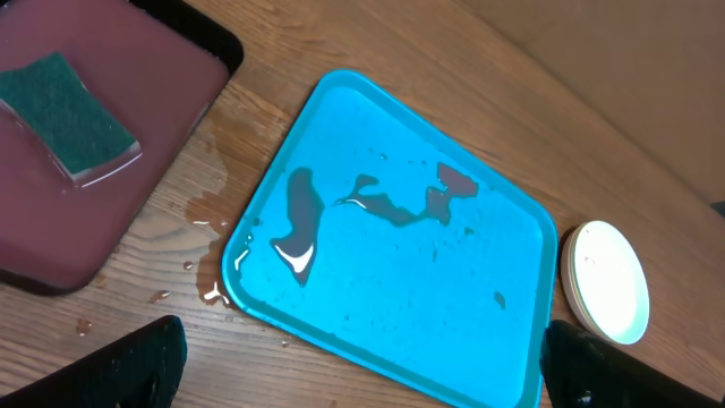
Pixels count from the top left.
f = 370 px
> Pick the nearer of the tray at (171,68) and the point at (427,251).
The tray at (171,68)
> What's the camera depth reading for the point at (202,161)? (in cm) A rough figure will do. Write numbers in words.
Thirty-five centimetres
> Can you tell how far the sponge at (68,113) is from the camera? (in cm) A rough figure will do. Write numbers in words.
Twenty-eight centimetres
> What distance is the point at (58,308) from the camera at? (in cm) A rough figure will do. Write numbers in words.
Twenty-seven centimetres
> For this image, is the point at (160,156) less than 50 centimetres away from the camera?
Yes
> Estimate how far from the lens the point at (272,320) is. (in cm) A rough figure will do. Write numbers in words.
Thirty-three centimetres
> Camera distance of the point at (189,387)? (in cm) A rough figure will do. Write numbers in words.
Thirty centimetres
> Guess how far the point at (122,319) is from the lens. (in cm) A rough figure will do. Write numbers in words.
Twenty-nine centimetres
